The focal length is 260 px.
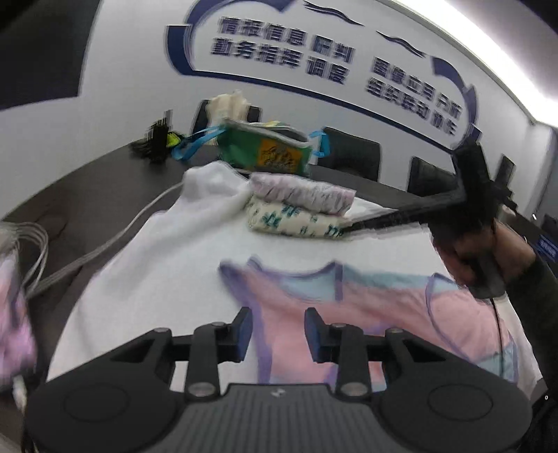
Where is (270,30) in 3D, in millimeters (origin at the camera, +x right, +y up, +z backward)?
(-83, 2206, -1867)

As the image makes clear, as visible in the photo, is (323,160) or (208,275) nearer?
(208,275)

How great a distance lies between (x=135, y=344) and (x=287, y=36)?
2.86 m

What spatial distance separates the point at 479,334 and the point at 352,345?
412mm

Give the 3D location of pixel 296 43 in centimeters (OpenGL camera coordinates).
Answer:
(18.2, 209.3, -197.0)

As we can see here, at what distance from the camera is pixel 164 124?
0.64 metres

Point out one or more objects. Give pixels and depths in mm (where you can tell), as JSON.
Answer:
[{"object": "dark table", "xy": [87, 195], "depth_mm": 424}, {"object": "white towel", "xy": [167, 265], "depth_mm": 310}, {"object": "black stand", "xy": [158, 139], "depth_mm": 657}, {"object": "grey cable", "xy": [115, 240]}]

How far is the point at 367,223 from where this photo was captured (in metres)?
0.26

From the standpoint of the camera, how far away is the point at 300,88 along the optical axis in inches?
88.47

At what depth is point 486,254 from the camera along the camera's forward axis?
0.699 ft

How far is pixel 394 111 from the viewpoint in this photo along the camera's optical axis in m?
2.40

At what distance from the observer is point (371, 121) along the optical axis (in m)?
2.46

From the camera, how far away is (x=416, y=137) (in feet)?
8.46

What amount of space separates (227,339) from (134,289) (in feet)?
0.70

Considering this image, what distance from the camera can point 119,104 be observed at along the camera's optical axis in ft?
6.43

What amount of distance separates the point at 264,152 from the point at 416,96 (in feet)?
8.95

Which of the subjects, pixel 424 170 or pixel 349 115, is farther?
pixel 349 115

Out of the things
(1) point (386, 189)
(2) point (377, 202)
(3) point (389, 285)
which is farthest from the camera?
(1) point (386, 189)
